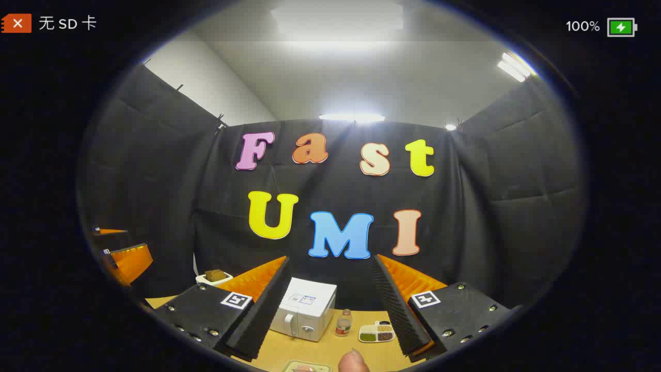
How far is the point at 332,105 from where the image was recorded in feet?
7.442

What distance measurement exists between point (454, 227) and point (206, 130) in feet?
5.944

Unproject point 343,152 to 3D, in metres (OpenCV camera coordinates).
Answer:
(0.067, -0.252, 0.956)

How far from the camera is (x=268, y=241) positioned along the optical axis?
84.3 cm

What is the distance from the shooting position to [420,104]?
187.9 centimetres

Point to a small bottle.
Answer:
(343, 323)

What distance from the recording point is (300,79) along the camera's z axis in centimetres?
171.4

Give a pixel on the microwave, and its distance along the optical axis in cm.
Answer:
[304,310], 39.3 cm

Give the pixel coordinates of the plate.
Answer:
(307,368)

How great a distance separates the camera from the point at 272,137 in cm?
98.8

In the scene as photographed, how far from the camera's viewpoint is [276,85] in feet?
5.927

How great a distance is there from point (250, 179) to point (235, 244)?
0.472 metres

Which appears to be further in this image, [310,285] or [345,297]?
[345,297]

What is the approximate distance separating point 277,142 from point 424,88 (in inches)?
81.46

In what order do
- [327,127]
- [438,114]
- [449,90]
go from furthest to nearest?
[438,114]
[449,90]
[327,127]

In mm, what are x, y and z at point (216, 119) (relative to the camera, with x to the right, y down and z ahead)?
(-911, -630, 949)

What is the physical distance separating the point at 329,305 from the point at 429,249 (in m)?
0.625

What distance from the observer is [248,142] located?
38.89 inches

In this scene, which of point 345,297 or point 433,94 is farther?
point 433,94

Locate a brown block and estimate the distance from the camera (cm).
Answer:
(214,276), 58.7 cm

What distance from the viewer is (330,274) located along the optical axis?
2.524 ft
